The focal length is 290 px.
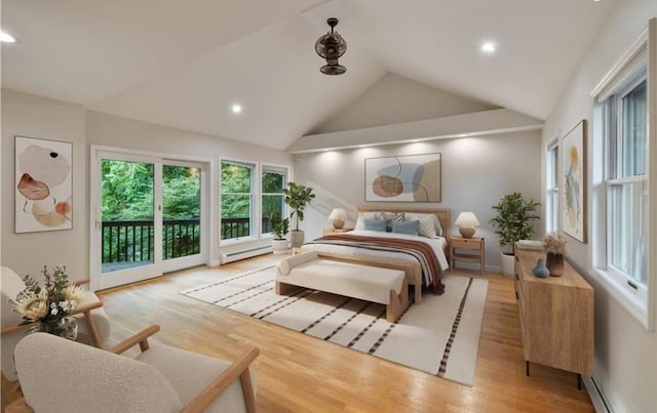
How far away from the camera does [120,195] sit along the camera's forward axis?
13.8ft

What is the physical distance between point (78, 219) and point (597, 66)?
5230 mm

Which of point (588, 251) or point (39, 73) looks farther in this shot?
point (39, 73)

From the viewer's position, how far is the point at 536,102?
145 inches

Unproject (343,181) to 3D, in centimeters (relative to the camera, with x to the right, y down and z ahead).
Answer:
(34, -56, 655)

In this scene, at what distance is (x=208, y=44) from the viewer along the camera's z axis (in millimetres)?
2355

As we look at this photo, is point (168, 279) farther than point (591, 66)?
Yes

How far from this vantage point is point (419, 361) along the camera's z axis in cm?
225

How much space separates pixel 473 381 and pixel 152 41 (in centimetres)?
350

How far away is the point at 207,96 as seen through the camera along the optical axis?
4328mm

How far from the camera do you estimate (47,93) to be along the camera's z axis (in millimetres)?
3035

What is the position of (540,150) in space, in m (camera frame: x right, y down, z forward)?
(3.41, -0.91, 4.61)

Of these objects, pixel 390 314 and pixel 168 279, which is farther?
pixel 168 279

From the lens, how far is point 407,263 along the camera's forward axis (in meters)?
3.50

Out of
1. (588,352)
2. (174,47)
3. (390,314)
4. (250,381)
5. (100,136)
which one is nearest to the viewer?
(250,381)

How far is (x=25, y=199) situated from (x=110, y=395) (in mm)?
3351

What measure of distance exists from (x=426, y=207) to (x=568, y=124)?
289cm

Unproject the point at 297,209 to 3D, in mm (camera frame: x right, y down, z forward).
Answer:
(-727, 72, 6660)

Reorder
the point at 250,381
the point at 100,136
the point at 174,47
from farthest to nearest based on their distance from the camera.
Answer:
1. the point at 100,136
2. the point at 174,47
3. the point at 250,381

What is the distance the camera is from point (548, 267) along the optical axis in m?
2.13

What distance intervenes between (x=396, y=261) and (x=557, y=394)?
1.88m

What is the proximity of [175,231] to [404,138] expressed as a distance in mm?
4479

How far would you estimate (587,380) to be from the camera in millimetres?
1984
